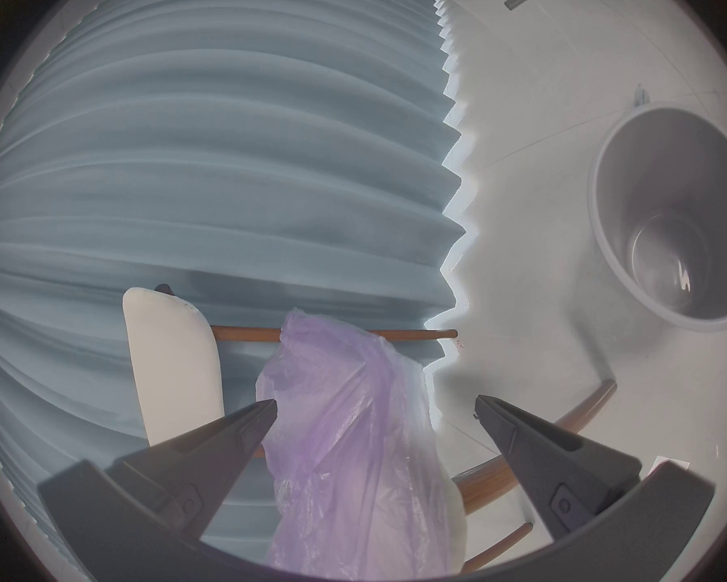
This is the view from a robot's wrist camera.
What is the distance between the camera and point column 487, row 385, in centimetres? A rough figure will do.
46
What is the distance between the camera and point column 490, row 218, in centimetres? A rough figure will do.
52
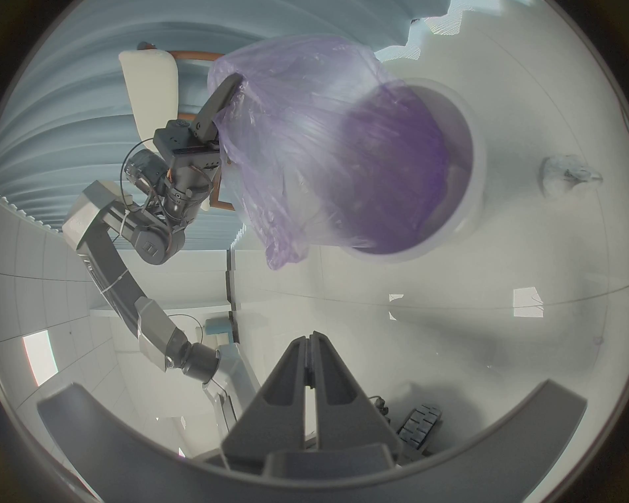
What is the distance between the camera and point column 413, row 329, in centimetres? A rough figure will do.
36
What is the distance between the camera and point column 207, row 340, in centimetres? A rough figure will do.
266
